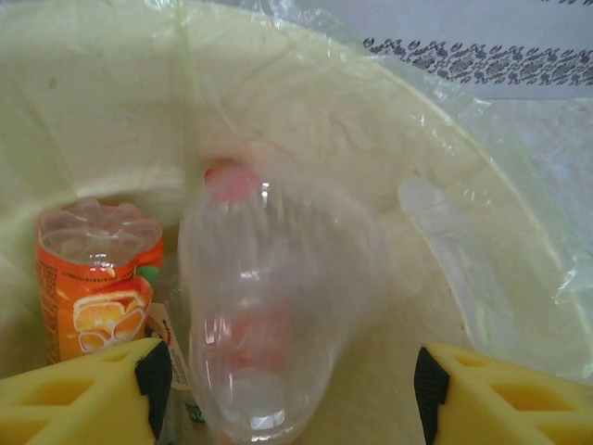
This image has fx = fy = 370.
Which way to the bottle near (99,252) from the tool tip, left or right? left
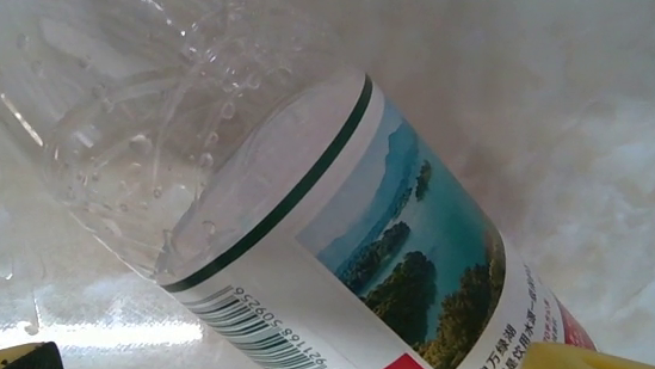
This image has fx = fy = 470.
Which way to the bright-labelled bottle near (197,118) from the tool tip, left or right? left
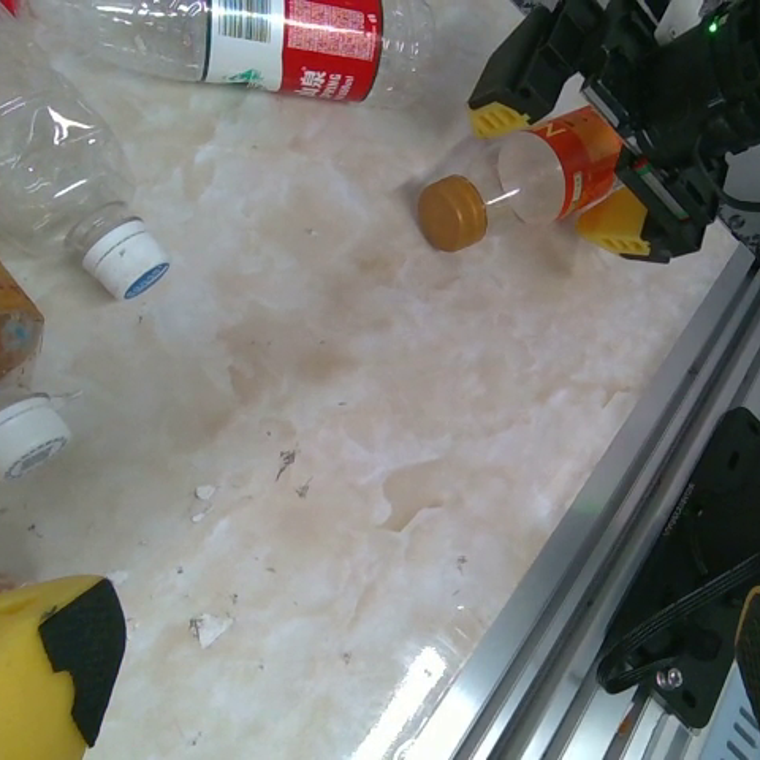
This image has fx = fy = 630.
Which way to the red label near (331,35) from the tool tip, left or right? left
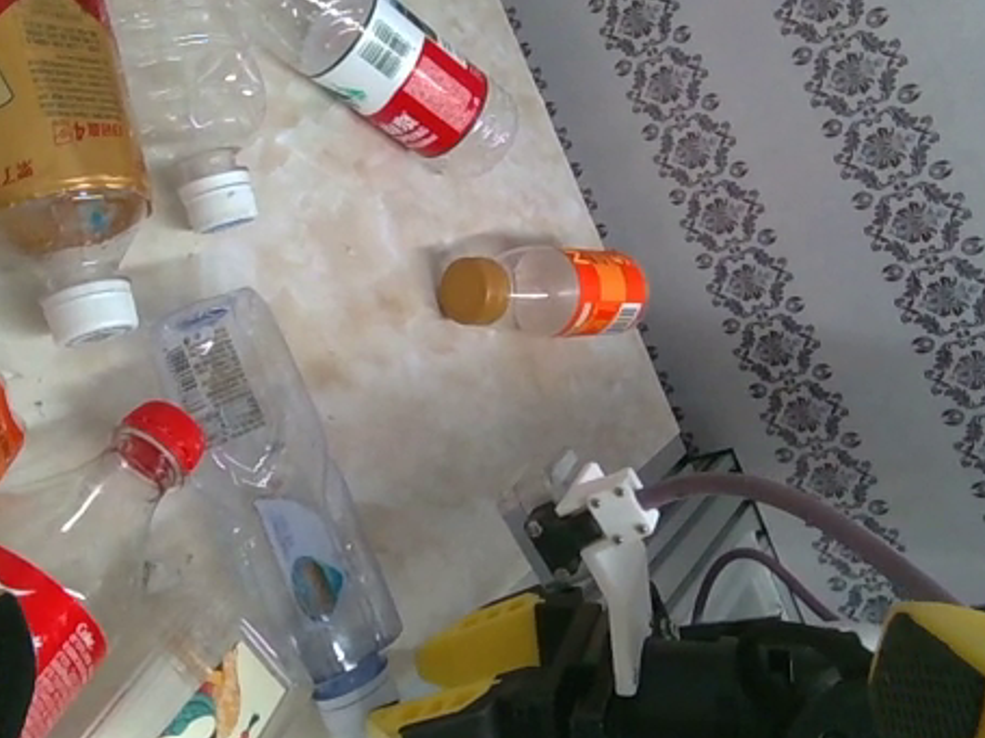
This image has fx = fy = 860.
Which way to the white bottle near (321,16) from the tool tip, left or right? left
